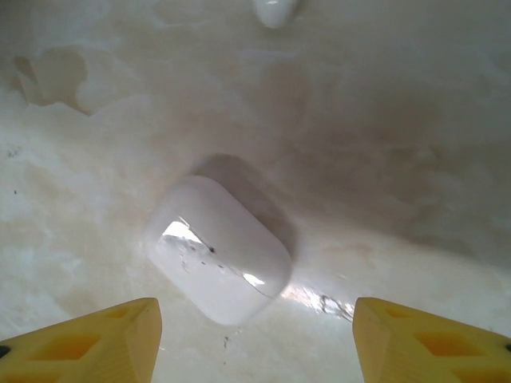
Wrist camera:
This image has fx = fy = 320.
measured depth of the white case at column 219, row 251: 11.5 cm
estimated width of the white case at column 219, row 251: 5.7 cm
